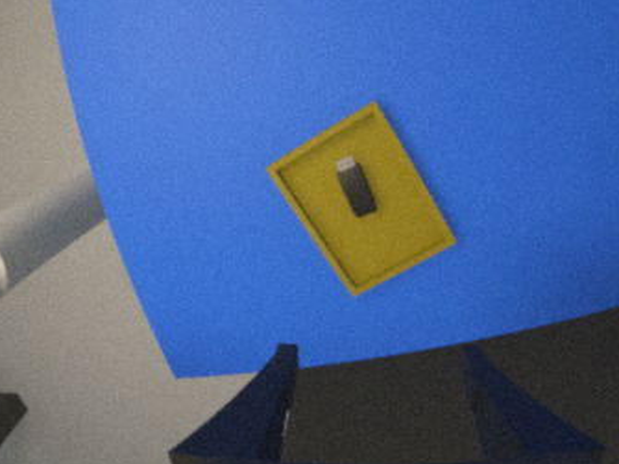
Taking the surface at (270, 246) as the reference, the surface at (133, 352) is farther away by 100.4 cm.
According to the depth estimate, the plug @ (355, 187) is 35.6 cm from the camera.
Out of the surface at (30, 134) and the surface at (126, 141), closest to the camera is the surface at (126, 141).
